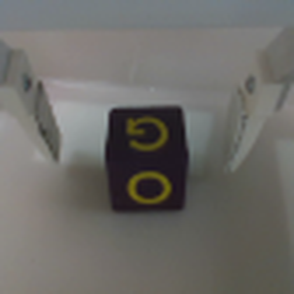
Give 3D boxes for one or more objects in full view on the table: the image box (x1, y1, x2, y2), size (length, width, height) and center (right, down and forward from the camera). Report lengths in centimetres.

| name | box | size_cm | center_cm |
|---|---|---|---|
| black cube | [105, 105, 189, 210] | [3.7, 3.5, 3.7] | [0.0, 0.7, 17.4] |

